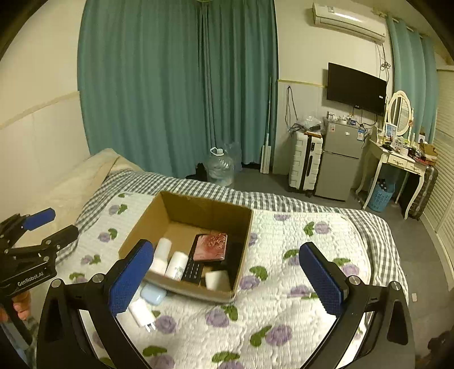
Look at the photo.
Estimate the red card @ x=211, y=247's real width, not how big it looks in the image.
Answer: Roughly 69 millimeters
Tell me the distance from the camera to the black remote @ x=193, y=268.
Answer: Roughly 345 millimeters
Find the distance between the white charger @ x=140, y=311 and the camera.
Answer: Roughly 249 millimeters
